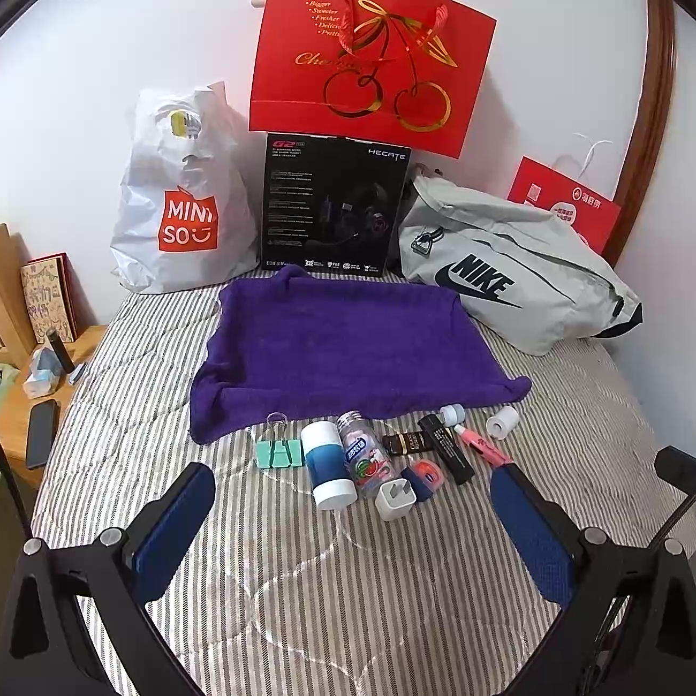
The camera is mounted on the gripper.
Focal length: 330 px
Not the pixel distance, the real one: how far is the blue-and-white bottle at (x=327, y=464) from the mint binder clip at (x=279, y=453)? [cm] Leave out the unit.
5.4
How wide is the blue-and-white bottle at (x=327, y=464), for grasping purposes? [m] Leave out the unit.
0.033
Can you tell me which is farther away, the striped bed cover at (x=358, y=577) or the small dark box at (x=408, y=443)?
small dark box
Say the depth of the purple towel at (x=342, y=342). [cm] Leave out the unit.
41.9
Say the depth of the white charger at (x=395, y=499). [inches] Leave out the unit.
10.2
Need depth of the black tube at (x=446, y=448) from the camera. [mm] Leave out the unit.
315
